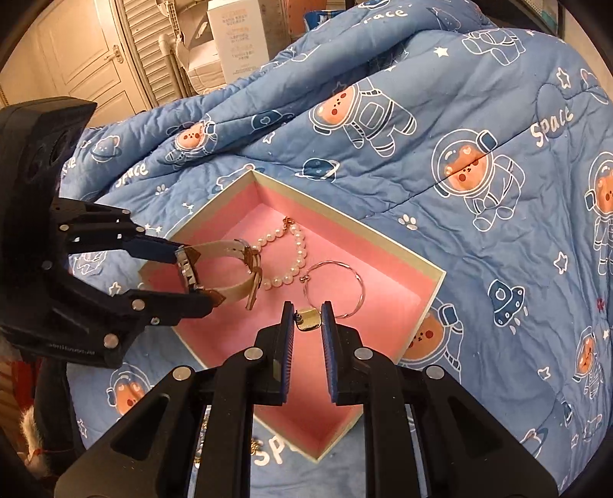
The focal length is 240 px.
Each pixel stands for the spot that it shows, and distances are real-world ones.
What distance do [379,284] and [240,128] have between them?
0.807 ft

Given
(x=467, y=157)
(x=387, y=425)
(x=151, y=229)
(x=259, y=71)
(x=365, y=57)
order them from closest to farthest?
1. (x=387, y=425)
2. (x=467, y=157)
3. (x=365, y=57)
4. (x=151, y=229)
5. (x=259, y=71)

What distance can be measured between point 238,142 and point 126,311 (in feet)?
0.904

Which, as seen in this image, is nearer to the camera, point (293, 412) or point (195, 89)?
point (293, 412)

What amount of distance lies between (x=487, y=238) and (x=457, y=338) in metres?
0.106

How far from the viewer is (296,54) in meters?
0.283

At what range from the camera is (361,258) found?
0.207 metres

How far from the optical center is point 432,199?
212 mm

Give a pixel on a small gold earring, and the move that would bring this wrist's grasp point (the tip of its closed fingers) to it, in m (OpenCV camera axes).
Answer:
[308,319], offset (0.001, 0.003, -0.004)

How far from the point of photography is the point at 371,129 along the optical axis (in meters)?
0.205

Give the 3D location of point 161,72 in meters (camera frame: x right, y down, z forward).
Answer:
(-0.810, -0.981, 0.852)

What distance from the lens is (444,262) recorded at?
0.198 metres

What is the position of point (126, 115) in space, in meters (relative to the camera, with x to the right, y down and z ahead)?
(-1.558, -1.144, 1.345)

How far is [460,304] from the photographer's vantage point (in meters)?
0.173

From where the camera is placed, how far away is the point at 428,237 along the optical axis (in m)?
0.215

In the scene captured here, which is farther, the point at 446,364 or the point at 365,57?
the point at 365,57

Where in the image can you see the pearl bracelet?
(286, 249)

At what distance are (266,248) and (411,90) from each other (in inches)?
8.07

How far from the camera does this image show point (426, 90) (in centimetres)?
15.4
